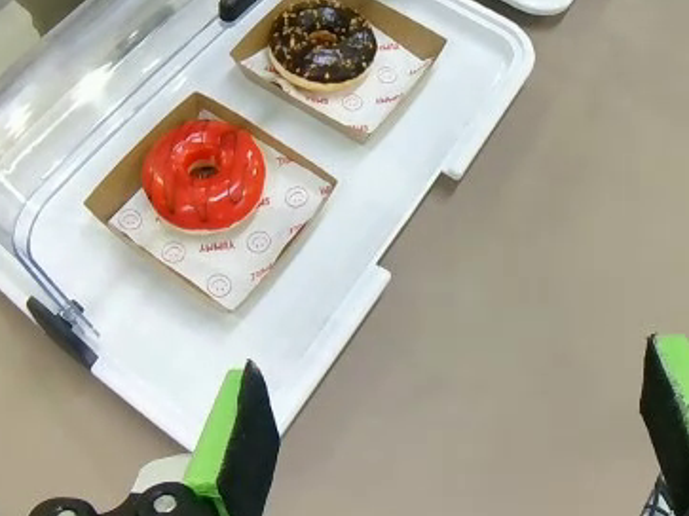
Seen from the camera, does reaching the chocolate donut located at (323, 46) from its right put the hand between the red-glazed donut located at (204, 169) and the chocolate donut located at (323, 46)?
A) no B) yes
A)
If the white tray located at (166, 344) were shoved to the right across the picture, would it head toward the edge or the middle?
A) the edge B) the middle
B)
